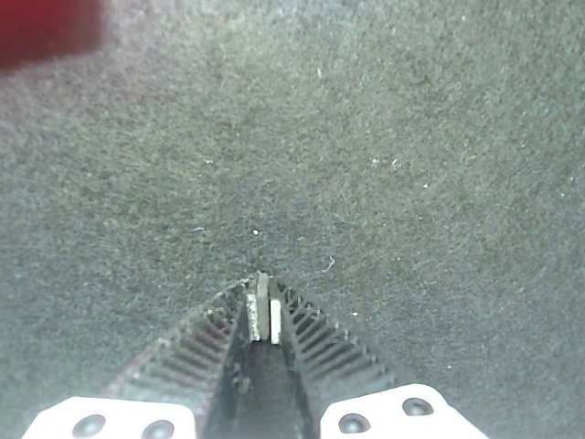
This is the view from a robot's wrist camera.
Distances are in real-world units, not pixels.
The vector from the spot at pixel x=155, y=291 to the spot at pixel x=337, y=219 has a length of 0.053 m.
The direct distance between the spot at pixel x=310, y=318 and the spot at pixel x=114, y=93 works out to 0.074 m.
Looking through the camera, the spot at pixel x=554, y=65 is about 0.106 m away.
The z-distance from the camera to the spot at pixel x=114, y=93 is 0.101 m.
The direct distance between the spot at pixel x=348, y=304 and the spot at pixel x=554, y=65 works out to 0.082 m.
